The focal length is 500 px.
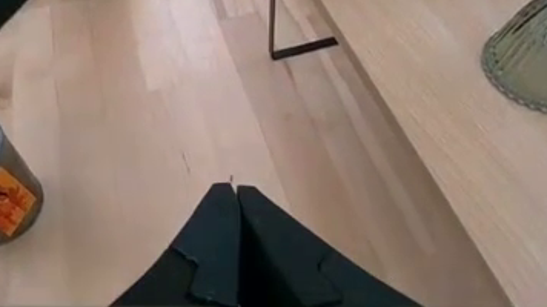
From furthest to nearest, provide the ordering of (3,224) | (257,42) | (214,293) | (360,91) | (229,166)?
(257,42) → (360,91) → (229,166) → (3,224) → (214,293)

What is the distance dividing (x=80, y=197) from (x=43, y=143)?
0.258ft

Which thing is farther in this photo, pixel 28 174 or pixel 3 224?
pixel 28 174

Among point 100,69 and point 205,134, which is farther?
point 100,69

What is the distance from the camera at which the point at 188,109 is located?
18.85 inches

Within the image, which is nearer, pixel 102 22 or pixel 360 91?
pixel 360 91

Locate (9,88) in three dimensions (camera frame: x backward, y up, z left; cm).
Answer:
(-49.4, 7.0, 28.3)

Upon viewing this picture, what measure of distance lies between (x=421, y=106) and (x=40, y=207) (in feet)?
1.04

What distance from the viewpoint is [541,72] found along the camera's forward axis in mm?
287

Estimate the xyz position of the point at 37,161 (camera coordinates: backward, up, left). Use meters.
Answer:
(-0.440, -0.009, 0.222)

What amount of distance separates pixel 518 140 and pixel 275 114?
0.766 feet

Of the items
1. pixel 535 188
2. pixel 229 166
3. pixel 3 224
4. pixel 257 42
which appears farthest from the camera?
pixel 257 42

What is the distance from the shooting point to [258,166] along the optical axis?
443 mm

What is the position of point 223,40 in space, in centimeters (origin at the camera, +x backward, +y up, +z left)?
(-53.5, 12.3, 5.5)

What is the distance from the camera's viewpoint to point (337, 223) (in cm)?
41.2

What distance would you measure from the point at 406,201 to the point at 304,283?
1.218 ft

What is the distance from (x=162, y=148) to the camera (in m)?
0.45

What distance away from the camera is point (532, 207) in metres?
0.26

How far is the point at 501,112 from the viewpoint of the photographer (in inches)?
11.45

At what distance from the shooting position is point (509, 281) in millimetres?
237

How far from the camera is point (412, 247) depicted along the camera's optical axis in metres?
0.40

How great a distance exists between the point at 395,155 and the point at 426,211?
0.06 metres
